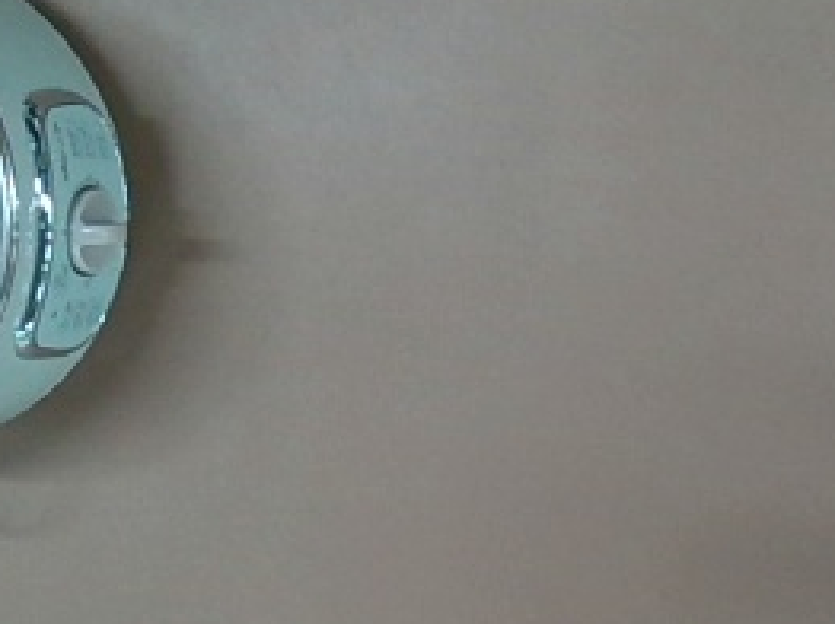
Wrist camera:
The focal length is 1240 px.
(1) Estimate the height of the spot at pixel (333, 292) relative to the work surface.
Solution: 0.0 cm.
